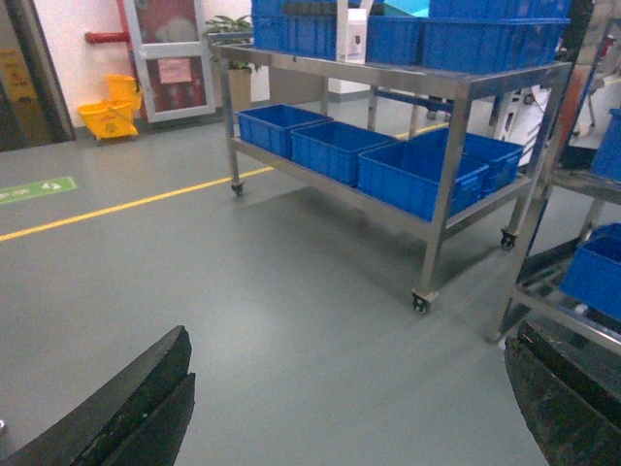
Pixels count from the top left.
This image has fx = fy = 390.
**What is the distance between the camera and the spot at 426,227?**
About 1.44 m

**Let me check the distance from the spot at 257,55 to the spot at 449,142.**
About 1.16 m

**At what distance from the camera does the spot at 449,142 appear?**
About 1.24 m

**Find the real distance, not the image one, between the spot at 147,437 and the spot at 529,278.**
About 1.57 m

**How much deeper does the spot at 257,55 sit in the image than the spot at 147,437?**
About 1.84 m

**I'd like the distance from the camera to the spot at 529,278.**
About 1.43 m

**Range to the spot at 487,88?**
About 1.20 m

